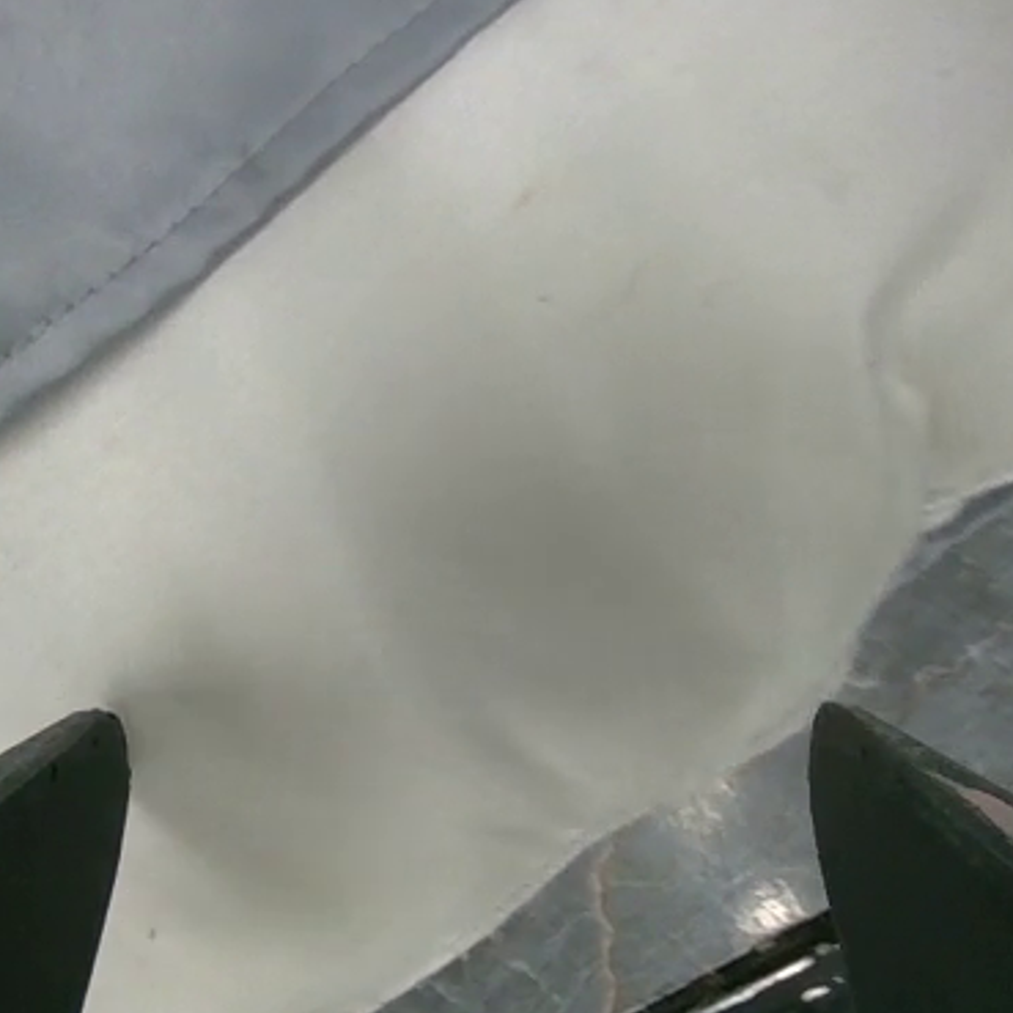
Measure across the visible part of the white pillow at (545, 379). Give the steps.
True size ≈ 9.2 cm
Edges: (377, 127), (783, 734)
Size in pixels = √((783 - 377)² + (734 - 127)²) = 730 px
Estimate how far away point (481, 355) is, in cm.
13.3
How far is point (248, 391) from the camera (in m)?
0.139
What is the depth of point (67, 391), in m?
0.143
